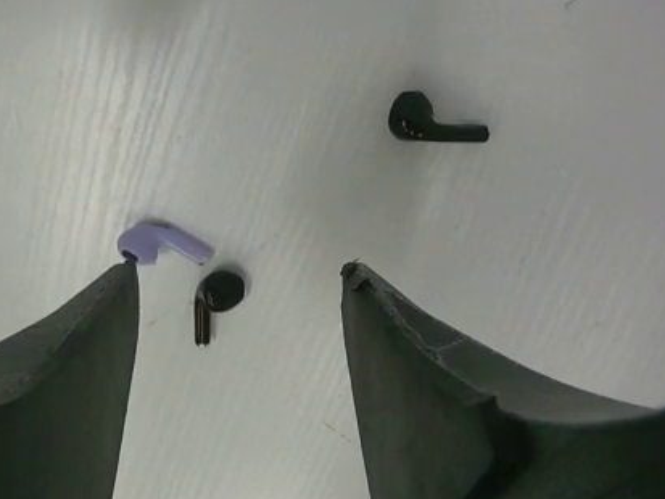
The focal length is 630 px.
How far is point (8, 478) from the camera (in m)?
0.07
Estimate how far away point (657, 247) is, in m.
0.21
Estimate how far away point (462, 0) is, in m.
0.20
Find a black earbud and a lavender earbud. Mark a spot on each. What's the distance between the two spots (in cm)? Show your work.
Black earbud: pixel (216, 293), depth ≈ 22.7 cm
Lavender earbud: pixel (163, 242), depth ≈ 22.8 cm
Offset in the image plane ≈ 2.7 cm
Depth offset = 22.8 - 22.7 = 0.1 cm
Total distance = sqrt(offset in the image plane^2 + depth offset^2) = sqrt(2.7^2 + 0.1^2) = 2.7 cm
